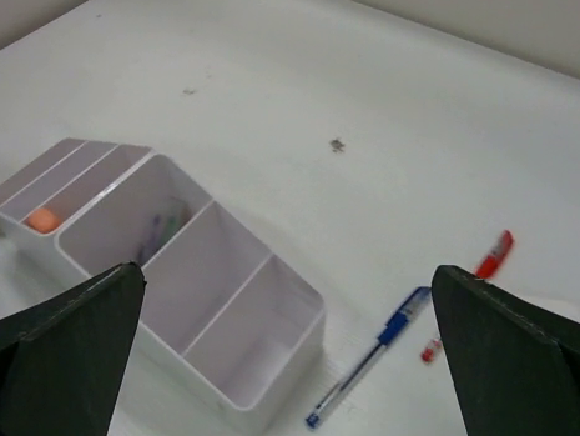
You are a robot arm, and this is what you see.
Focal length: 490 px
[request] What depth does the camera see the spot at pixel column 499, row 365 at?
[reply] 102mm
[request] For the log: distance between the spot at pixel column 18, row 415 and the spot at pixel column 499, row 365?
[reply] 92mm
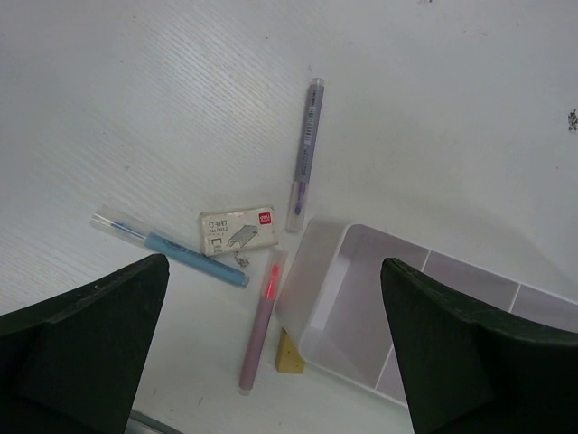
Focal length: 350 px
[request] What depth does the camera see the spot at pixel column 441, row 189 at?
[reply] 316mm
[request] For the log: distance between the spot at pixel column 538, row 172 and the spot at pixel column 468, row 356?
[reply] 347mm
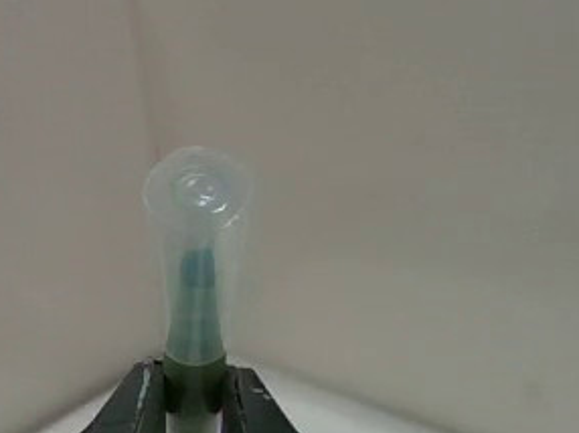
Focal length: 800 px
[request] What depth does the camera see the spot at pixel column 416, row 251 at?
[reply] 817mm
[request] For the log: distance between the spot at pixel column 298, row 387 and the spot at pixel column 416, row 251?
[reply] 238mm
